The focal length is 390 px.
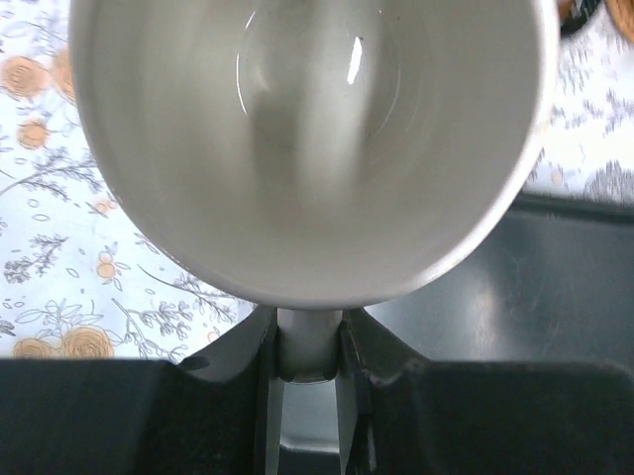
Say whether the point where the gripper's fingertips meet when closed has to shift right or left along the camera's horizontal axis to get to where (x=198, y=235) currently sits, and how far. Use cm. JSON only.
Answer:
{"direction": "left", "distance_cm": 2.4}

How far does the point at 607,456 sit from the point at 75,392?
43mm

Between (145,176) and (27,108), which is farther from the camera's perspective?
(27,108)

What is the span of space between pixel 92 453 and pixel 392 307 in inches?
11.08

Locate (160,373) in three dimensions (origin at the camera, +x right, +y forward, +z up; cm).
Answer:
(-1.4, 3.3, -1.1)

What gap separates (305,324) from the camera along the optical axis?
10.8 cm

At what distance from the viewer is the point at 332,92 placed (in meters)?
0.123

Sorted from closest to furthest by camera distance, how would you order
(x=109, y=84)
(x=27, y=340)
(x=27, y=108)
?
(x=109, y=84)
(x=27, y=108)
(x=27, y=340)

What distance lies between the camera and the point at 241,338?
9.1 centimetres

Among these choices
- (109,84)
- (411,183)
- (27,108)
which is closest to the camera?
(109,84)

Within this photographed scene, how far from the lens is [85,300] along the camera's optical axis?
0.285 meters

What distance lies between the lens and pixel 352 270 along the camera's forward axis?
0.297 feet

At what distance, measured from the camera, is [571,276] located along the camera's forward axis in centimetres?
30.4

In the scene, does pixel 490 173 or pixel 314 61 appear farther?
pixel 314 61

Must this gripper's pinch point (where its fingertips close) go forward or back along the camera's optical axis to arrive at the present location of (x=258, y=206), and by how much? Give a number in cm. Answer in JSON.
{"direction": "back", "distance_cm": 4.2}

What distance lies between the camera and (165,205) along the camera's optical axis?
0.087m

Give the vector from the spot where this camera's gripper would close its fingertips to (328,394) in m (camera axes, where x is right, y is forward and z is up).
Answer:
(0.011, 0.160, -0.103)

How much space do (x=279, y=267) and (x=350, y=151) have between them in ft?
0.164

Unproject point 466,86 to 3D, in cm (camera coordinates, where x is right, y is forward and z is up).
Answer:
(3.6, 9.3, 3.8)

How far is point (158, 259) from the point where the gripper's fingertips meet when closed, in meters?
0.177

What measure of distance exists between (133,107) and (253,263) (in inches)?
1.76

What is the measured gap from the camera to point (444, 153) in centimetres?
9.8

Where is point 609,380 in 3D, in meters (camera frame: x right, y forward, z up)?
(0.026, 0.033, -0.012)

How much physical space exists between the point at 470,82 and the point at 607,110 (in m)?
0.276

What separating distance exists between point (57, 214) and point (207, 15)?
0.238 metres

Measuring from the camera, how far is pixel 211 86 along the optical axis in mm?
110

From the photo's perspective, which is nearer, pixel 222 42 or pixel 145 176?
pixel 145 176
